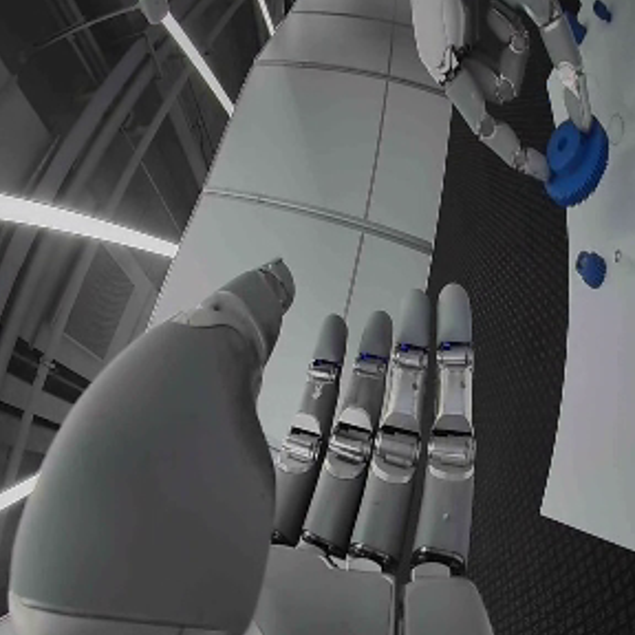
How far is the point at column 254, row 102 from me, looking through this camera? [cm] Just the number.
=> 163.8
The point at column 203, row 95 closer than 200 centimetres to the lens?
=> no
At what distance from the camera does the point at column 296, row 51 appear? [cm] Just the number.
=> 175.3
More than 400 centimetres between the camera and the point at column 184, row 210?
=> no
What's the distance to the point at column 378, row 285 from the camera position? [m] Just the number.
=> 1.230
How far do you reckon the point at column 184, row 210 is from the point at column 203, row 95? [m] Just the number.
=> 1.194
